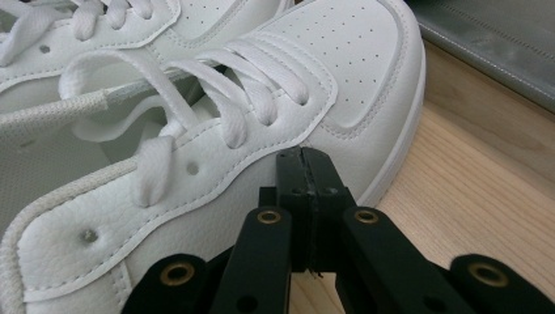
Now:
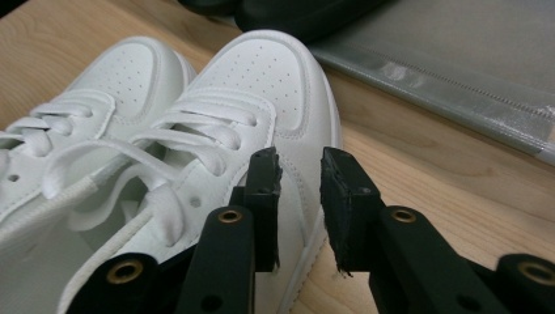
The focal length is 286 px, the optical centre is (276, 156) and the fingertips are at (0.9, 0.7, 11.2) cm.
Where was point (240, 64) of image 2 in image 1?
[328, 20]
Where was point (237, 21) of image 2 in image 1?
out of view
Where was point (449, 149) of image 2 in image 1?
out of view
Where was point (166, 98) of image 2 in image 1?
[237, 32]
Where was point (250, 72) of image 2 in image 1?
[334, 35]
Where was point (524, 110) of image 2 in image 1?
out of view
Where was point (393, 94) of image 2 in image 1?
[497, 79]
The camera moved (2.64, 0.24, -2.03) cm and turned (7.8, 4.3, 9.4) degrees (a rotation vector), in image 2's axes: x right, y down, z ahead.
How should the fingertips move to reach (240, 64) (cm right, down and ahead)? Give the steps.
Match in image 1: (328, 20)
Lens distortion: small
Corrected for the turn = (328, 20) rotated by (-7.8, -4.3, -9.4) degrees = (286, 61)
Shift in x = 286 - 240 = 46 px
Pixels from centre = 286 - 276 = 10 px
Depth = (focal length · move right - pixels from centre · move ahead) / shift = (286 · 2.64 - 10 · (-2.03)) / 46 = (755.04 - (-20.3)) / 46 = 775.34 / 46 = 16.9 cm
Right of the camera = (x - centre x) · depth / focal length = (240 - 276) · 16.9 / 286 = -2.1 cm
Down from the camera = (y - centre y) · depth / focal length = (64 - 156) · 16.9 / 286 = -5.4 cm
Offset = (right, down, depth) - fingertips = (-2.1, -5.4, 16.9) - (0.9, 0.7, 11.2) = (-3.0, -6.1, 5.7) cm
Between the fingers? no
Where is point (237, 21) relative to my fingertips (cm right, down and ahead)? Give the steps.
Match in image 1: out of view, so can't triangulate
Depth by eye ≈ 23.4 cm
Right of the camera ≈ -3.2 cm
Down from the camera ≈ -11.2 cm
Offset = (right, down, depth) - fingertips = (-3.2, -11.2, 23.4) - (0.9, 0.7, 11.2) = (-4.1, -11.9, 12.2) cm
Between the fingers? no
